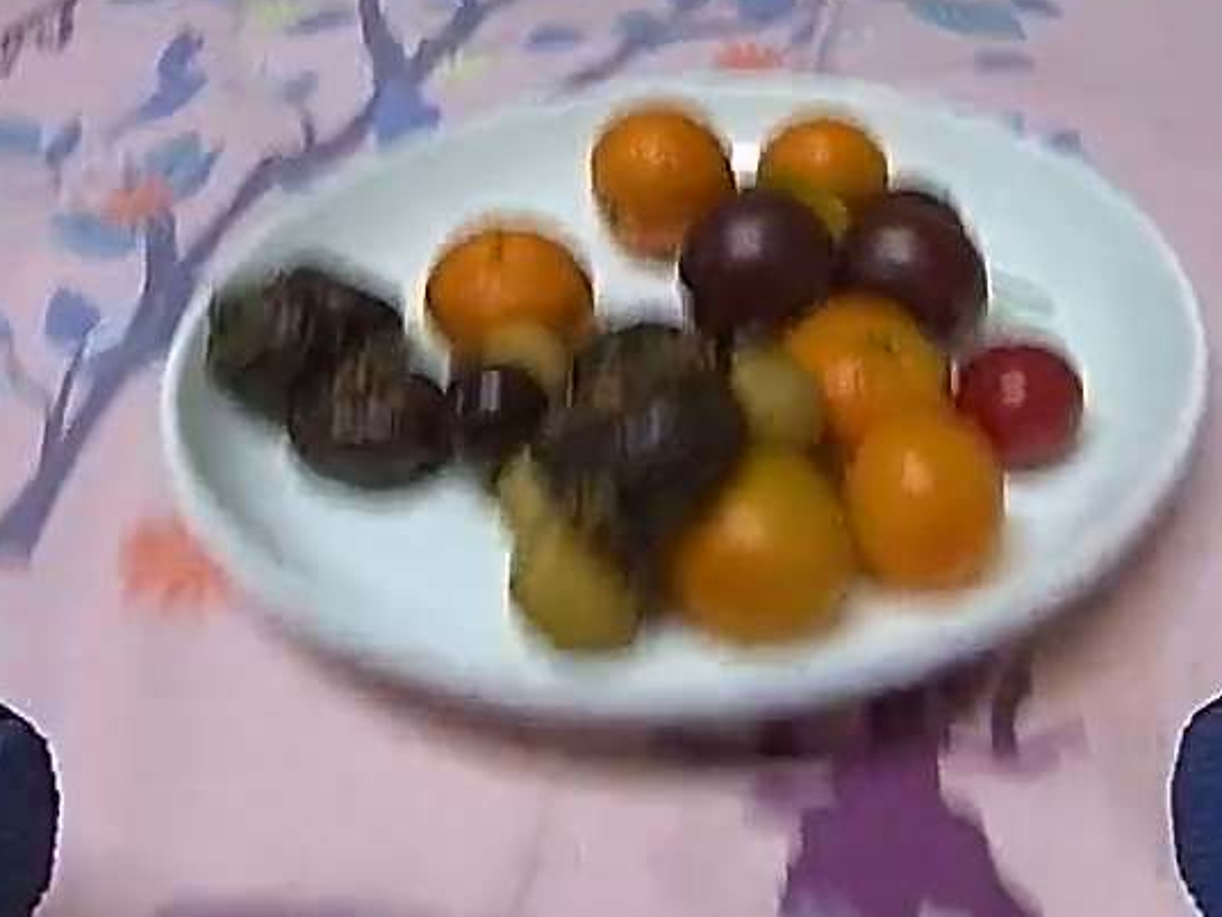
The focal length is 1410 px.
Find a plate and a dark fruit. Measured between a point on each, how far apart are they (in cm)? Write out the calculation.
Plate: at (351, 551), depth ~ 31.9 cm
Dark fruit: at (754, 262), depth ~ 33.4 cm
Offset across the image ~ 11.6 cm
Depth offset = 33.4 - 31.9 = 1.5 cm
Distance = sqrt(offset across the image**2 + depth offset**2) = sqrt(11.6**2 + 1.5**2) = 11.7 cm
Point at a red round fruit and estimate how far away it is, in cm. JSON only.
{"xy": [1020, 397], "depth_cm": 30.7}
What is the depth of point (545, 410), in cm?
31.7
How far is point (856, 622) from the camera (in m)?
0.280
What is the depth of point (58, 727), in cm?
28.3
